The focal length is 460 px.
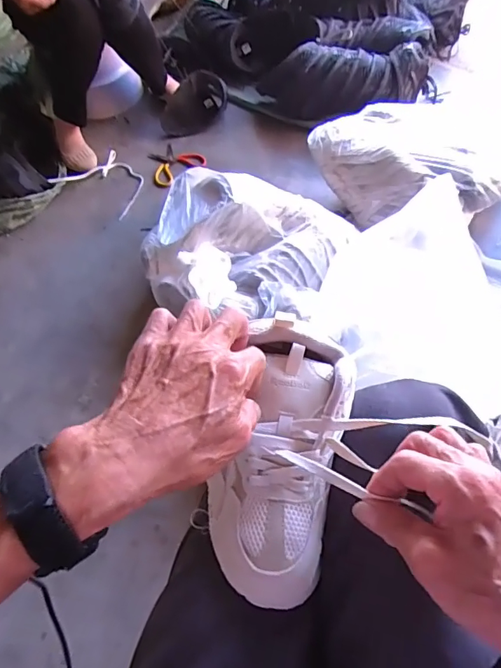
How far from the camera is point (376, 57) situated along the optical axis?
1270mm

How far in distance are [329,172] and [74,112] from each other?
2.506 ft

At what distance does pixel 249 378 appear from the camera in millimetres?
298

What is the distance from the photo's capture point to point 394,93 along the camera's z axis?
50.37 inches

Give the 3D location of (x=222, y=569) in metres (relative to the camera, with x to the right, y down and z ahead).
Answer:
(-0.021, 0.175, 0.344)

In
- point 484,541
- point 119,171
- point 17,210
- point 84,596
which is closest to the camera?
point 484,541

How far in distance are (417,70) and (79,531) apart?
142.2cm

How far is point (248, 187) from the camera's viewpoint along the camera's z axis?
3.251 feet

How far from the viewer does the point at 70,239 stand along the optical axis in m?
1.19

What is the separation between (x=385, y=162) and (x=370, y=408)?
84.7cm

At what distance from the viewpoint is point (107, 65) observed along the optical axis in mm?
1378

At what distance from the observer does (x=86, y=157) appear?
4.533 feet

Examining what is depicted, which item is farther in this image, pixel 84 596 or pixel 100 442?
pixel 84 596

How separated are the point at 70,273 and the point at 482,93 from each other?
4.540 feet

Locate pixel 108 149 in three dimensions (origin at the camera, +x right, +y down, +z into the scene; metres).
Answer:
(-0.433, -0.563, 1.410)

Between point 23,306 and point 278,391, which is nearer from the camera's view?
point 278,391

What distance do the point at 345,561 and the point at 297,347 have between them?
17.0 centimetres

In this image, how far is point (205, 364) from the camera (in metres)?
0.29

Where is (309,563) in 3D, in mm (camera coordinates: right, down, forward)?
(44, 172, 347)

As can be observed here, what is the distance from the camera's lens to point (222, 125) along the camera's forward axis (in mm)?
1446

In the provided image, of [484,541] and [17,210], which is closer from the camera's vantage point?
[484,541]

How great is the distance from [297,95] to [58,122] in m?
0.71

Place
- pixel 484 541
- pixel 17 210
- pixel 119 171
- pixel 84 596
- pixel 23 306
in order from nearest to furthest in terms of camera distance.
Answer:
pixel 484 541 → pixel 84 596 → pixel 23 306 → pixel 17 210 → pixel 119 171
